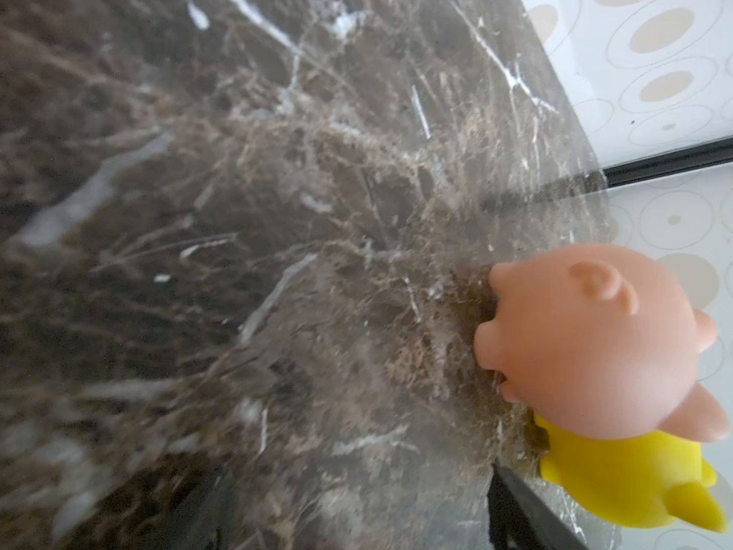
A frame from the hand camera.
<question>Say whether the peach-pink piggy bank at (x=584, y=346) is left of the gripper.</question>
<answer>Nope</answer>
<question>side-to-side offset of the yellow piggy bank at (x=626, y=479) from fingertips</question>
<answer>Right 19.1 centimetres</answer>
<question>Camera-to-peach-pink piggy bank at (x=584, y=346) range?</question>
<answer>~17.4 centimetres</answer>
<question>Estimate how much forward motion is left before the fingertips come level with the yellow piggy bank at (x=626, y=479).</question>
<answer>~9.9 centimetres</answer>
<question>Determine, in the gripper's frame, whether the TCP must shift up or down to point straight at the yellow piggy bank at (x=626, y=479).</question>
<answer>Down</answer>
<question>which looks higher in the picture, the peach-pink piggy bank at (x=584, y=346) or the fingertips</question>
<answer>The peach-pink piggy bank at (x=584, y=346)</answer>
